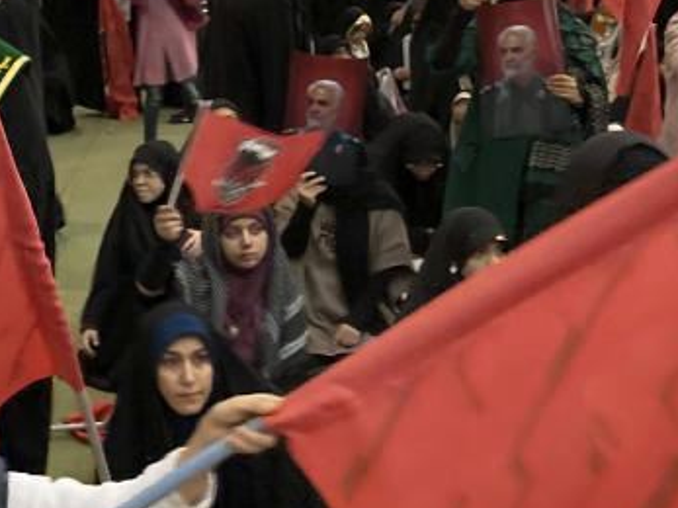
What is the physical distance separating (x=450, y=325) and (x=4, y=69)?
6.36 feet

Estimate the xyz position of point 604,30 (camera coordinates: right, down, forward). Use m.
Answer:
(1.16, -0.98, 6.28)

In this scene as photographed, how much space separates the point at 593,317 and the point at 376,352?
179 millimetres

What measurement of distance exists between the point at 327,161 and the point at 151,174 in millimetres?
541

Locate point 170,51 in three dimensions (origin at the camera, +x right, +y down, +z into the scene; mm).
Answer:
(-921, -1108, 7718)

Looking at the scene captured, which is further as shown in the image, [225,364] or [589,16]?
[589,16]

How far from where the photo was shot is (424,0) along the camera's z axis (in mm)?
6583

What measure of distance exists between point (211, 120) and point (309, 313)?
37.1 inches

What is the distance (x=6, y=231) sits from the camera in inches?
95.1

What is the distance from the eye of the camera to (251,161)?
12.3ft

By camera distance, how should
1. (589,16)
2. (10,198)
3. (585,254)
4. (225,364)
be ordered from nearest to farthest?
(585,254)
(10,198)
(225,364)
(589,16)

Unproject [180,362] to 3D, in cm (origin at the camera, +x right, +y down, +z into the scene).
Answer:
(-33, 23, 300)

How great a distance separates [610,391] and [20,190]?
145 cm

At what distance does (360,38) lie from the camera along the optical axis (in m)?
6.78

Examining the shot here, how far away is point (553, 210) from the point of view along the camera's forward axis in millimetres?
3808

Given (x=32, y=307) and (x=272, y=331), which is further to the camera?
(x=272, y=331)

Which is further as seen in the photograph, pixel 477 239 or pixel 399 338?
pixel 477 239

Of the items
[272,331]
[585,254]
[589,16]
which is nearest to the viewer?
[585,254]

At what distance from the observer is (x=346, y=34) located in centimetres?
773

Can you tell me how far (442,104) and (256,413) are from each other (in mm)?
4149

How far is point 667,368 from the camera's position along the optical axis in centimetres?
117

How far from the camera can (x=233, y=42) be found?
6.29 metres

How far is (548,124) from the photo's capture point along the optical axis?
4.27m
